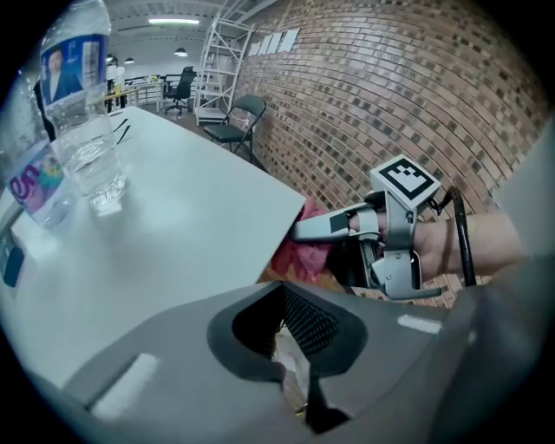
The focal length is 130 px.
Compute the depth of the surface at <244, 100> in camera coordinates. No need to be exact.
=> About 1093 millimetres.
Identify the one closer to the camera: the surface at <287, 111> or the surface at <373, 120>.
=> The surface at <373, 120>.
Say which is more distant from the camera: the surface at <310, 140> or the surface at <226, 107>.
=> The surface at <226, 107>.
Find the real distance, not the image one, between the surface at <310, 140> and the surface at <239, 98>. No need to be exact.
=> About 999 millimetres.
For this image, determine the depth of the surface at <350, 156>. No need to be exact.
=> About 733 millimetres.
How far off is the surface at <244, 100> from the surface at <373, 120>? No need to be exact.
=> About 1276 millimetres.
